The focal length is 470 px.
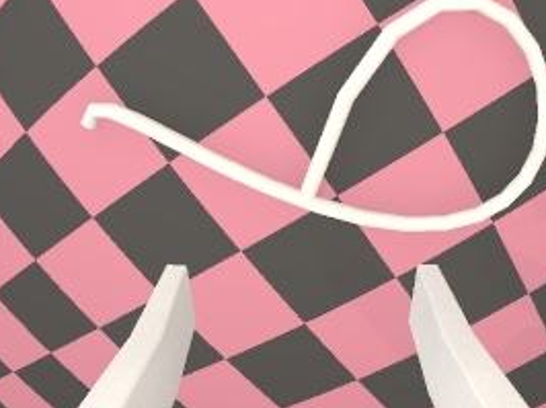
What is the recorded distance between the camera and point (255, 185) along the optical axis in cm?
19.0

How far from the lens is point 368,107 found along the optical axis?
6.98 inches

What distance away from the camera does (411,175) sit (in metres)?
0.188

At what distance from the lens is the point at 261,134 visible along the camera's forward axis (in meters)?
0.187

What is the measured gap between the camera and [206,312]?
0.232m

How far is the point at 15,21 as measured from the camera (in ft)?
0.570
